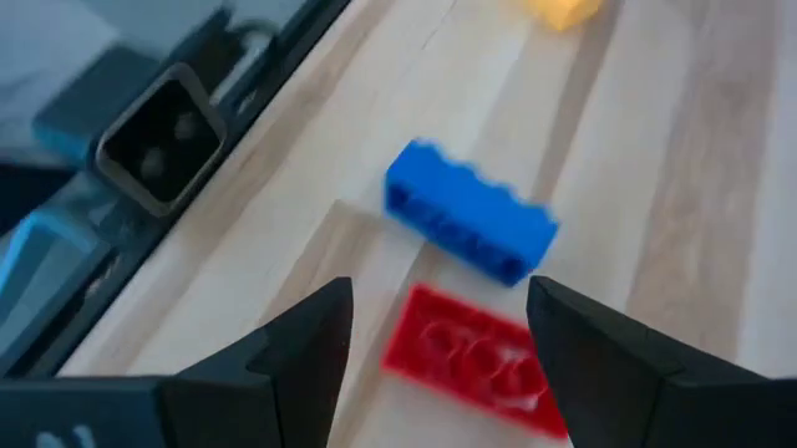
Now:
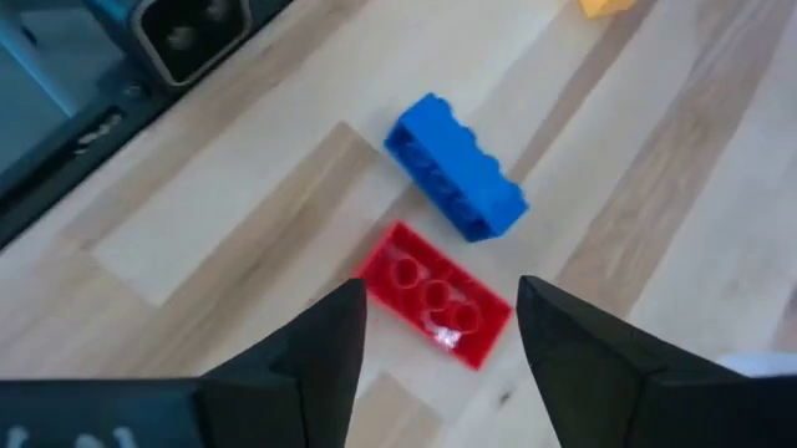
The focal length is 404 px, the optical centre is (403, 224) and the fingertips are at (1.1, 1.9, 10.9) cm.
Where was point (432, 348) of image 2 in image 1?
[502, 425]
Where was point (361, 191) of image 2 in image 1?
[374, 263]
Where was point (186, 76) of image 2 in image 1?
[173, 198]
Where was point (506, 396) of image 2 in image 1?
out of view
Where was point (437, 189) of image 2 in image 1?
[454, 239]
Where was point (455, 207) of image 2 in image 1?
[480, 252]
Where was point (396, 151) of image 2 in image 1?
[399, 211]
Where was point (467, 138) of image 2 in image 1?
[466, 174]
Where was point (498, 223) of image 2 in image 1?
[531, 255]
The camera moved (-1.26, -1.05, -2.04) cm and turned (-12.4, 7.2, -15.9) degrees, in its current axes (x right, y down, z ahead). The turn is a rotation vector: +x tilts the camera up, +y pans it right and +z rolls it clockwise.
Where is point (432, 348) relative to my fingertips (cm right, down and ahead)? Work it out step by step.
Match in image 1: (502, 425)
Lens distortion: small
With the camera's turn undone = (502, 425) rotated by (12.4, -7.2, 15.9) degrees = (403, 334)
Disparity in x = 403 − 432 = -29 px
Pixels from centre = 403 − 403 = 0 px
Depth = (focal length × move right − pixels from centre × move ahead) ÷ disparity = (404 × (-1.26) − 0 × (-2.04)) ÷ (-29) = (-509.04 − 0) ÷ (-29) = -509.04 ÷ (-29) = 17.6 cm
Right of the camera = (x − centre x) × depth ÷ focal length = (432 − 403) × 17.6 ÷ 404 = 1.3 cm
Down from the camera = (y − centre y) × depth ÷ focal length = (348 − 224) × 17.6 ÷ 404 = 5.4 cm
Offset = (right, down, depth) − fingertips = (1.3, 5.4, 17.6) − (1.1, 1.9, 10.9) = (0.2, 3.5, 6.7) cm
Would closing now pinch that exact spot? no
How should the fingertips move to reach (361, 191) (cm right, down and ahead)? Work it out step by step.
Match in image 1: (374, 263)
Lens distortion: small
With the camera's turn undone = (374, 263) rotated by (12.4, -7.2, 15.9) degrees = (325, 159)
Disparity in x = 325 − 361 = -36 px
Pixels from centre = 325 − 403 = -78 px
Depth = (focal length × move right − pixels from centre × move ahead) ÷ disparity = (404 × (-1.26) − (-78) × (-2.04)) ÷ (-36) = (-509.04 − 159.12) ÷ (-36) = -668.16 ÷ (-36) = 18.6 cm
Right of the camera = (x − centre x) × depth ÷ focal length = (361 − 403) × 18.6 ÷ 404 = -1.9 cm
Down from the camera = (y − centre y) × depth ÷ focal length = (191 − 224) × 18.6 ÷ 404 = -1.5 cm
Offset = (right, down, depth) − fingertips = (-1.9, -1.5, 18.6) − (1.1, 1.9, 10.9) = (-3.0, -3.4, 7.7) cm
Would closing now pinch that exact spot? no
